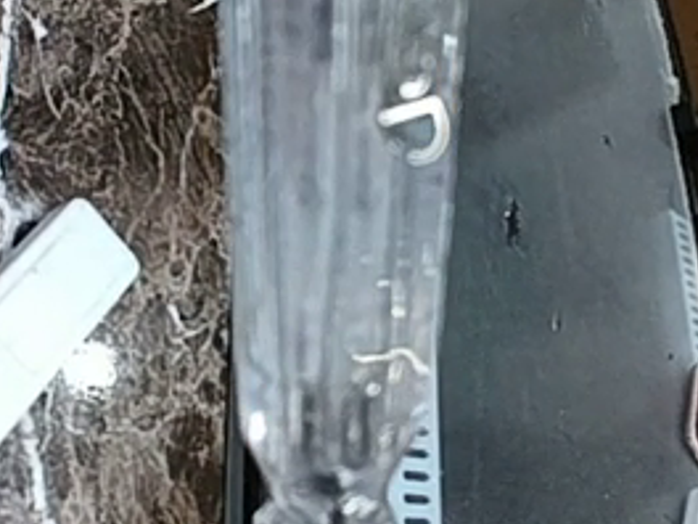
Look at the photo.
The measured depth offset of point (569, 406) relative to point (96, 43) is 18 centimeters.
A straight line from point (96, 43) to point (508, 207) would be 28 centimeters long.
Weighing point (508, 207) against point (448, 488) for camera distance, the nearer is point (448, 488).
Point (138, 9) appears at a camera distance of 37 centimeters.
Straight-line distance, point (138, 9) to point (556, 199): 32 centimeters.
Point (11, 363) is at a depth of 26 centimeters.
